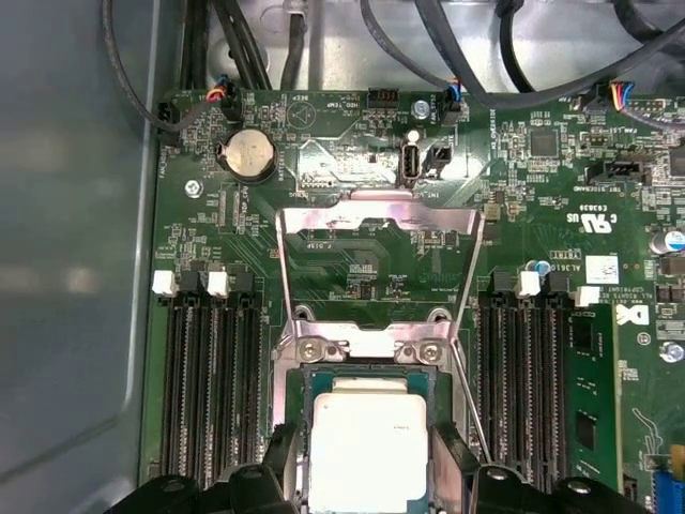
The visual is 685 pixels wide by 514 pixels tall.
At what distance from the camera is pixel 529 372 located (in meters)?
0.164

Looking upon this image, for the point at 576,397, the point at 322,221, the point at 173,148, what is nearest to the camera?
the point at 322,221

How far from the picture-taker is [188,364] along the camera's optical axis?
0.549 feet

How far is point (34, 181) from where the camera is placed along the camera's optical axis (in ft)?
0.371

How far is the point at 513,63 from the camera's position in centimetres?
18.4

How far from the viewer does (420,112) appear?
17.8cm

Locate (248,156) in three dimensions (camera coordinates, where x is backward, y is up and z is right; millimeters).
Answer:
(-173, 43, -37)

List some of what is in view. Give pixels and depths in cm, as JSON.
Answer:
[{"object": "small flat square silver-topped cpu", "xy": [365, 446], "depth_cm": 15.8}]

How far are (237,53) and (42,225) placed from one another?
120 millimetres

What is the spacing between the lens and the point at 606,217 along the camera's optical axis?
0.570 feet

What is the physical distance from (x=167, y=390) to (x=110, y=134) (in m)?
0.098

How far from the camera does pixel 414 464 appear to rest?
0.516 ft

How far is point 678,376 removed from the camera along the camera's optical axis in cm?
16.7

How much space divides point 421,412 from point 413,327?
0.032 m

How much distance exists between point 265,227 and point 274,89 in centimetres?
7.1

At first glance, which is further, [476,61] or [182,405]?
[476,61]

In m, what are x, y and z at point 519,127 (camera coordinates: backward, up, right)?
(-0.178, 0.056, 0.076)
